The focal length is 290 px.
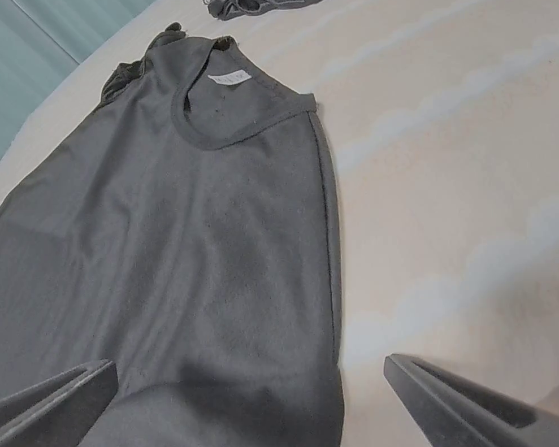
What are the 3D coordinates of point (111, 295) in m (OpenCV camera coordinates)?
(-0.100, 0.045, 0.157)

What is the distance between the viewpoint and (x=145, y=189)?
0.201 m

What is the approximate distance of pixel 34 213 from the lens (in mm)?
301

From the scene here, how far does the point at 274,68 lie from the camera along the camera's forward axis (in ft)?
0.717

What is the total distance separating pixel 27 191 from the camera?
1.218 feet

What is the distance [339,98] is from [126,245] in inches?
6.44

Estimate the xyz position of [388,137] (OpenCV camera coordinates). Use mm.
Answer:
(54, -42, 137)

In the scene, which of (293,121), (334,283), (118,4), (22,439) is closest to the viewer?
(22,439)

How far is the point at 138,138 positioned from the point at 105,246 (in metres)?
0.119

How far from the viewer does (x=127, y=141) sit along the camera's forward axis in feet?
0.856

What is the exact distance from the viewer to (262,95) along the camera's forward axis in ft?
0.663

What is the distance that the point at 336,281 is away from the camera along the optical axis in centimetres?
11.2

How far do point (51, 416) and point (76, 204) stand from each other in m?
0.250

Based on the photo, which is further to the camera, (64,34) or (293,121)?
(64,34)

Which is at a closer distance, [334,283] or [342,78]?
[334,283]

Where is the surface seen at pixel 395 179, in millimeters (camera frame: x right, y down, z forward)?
(51, -19, 124)

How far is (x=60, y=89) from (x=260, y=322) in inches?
53.50

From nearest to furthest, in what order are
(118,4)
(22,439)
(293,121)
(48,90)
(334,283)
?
(22,439) → (334,283) → (293,121) → (118,4) → (48,90)

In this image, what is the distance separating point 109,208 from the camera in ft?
0.694

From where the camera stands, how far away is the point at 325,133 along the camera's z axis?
15.6 centimetres

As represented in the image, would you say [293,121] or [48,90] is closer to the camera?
[293,121]

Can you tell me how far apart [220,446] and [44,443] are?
66 millimetres

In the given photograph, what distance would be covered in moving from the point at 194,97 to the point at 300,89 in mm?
112
